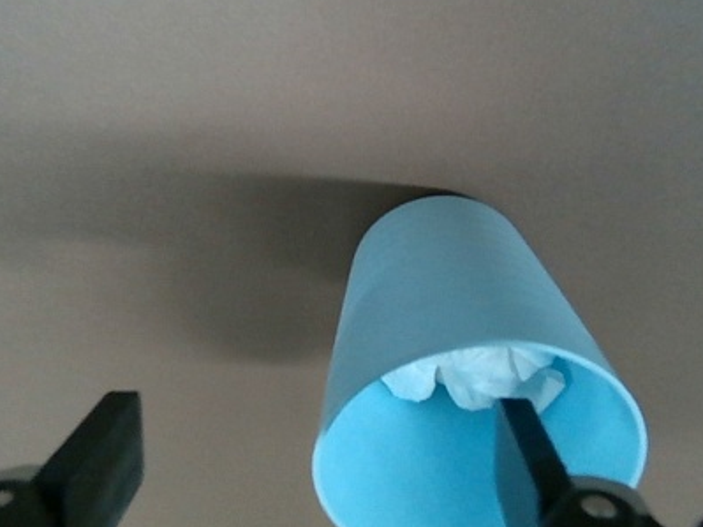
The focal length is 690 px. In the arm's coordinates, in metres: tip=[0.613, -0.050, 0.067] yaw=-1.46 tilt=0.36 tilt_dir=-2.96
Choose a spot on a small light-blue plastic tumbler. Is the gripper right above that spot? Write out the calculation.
Small light-blue plastic tumbler: pixel (471, 369)
Where the gripper would land: (318, 440)
Offset right in the picture: about 0.043 m
Offset up in the picture: about -0.007 m, ignoring height (the point only appears above the landing spot because of the viewpoint)
Picture right, in the arm's axes = (cos(yaw), sin(yaw)) = (cos(-1.46), sin(-1.46)) = (0.111, -0.994)
Picture up, in the arm's axes = (-sin(yaw), cos(yaw)) = (0.994, 0.111)
Move = offset right * picture right + offset up * picture up = 0.043 * (0.111, -0.994) + (-0.007) * (0.994, 0.111) = (-0.002, -0.044) m
Goal = tip + move = (0.613, -0.050) + (-0.002, -0.044) = (0.611, -0.094) m
Distance to move = sqrt((-0.002)^2 + (-0.044)^2) = 0.044 m
Lined up (within 0.02 m)? 0.044 >= 0.02, so no
